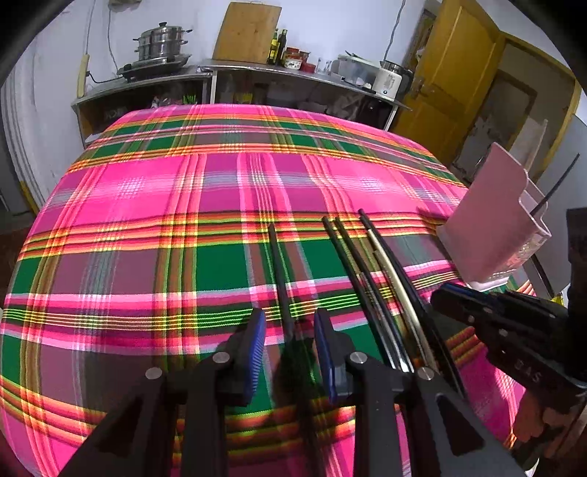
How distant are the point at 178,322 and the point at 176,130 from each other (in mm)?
285

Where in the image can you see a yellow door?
(451,73)

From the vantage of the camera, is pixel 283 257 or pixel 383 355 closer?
pixel 383 355

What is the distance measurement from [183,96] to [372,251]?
3.702ft

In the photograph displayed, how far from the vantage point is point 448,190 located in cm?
34.1

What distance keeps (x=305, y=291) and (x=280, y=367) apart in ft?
0.18

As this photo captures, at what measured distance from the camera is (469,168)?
2643 millimetres

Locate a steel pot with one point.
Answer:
(161, 40)

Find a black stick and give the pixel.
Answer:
(555, 187)

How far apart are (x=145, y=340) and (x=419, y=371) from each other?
138 millimetres

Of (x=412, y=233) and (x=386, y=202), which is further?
(x=386, y=202)

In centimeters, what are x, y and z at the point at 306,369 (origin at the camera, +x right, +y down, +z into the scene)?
(0.9, 6.5, 11.9)

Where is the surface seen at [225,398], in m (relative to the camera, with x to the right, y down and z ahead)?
(-0.022, 0.048, 0.062)

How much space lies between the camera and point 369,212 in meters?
0.22

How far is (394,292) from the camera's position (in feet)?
0.54

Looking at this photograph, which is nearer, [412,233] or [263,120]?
[412,233]

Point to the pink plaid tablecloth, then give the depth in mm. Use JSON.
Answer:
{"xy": [146, 227], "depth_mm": 150}

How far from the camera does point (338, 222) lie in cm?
19.7

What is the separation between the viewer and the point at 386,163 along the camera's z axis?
31.9 centimetres

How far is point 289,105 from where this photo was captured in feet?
3.94

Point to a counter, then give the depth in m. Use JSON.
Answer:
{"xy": [256, 69], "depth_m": 0.733}

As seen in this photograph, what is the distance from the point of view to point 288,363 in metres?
0.12
